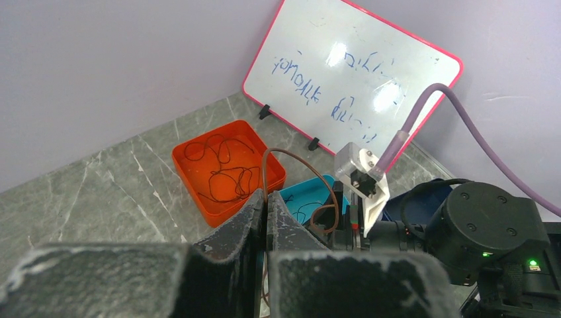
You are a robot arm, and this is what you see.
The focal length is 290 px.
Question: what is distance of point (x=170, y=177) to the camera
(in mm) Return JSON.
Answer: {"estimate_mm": 618}

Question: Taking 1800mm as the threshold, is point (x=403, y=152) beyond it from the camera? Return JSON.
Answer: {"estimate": false}

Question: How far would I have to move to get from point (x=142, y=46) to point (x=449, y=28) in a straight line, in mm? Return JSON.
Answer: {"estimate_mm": 636}

